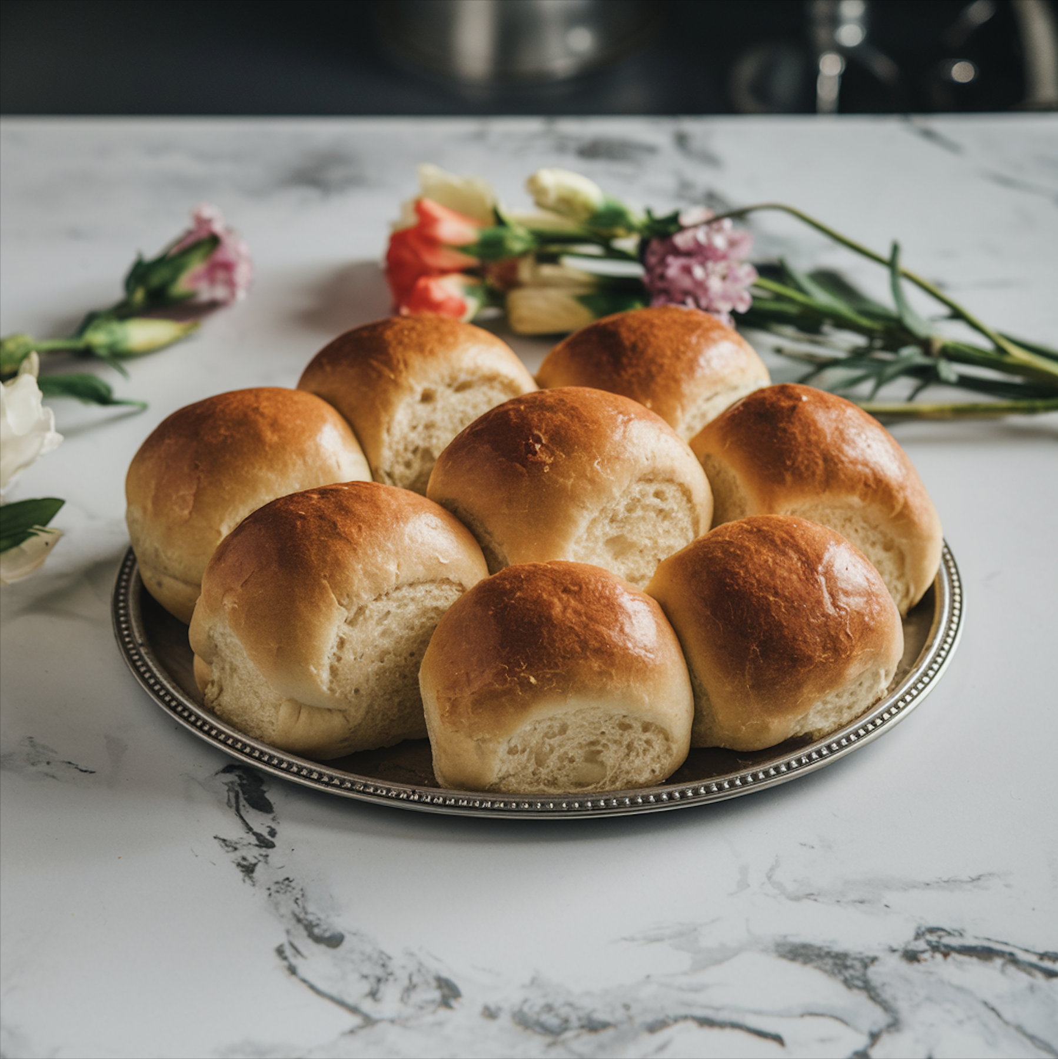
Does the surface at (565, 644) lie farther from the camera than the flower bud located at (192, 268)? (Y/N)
N
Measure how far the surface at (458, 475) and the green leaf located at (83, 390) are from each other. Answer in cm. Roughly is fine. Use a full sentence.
As the crow flies, the surface at (458, 475) to the green leaf located at (83, 390) is 24 cm.
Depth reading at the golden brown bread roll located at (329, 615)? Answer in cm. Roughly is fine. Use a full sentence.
The image puts the golden brown bread roll located at (329, 615) at a depth of 56 cm.
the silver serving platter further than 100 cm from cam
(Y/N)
N
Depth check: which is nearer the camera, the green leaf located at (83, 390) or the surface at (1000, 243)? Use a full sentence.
Looking at the green leaf located at (83, 390) and the surface at (1000, 243), what sits nearer the lens is the green leaf located at (83, 390).
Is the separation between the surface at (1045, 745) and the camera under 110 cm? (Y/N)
Y
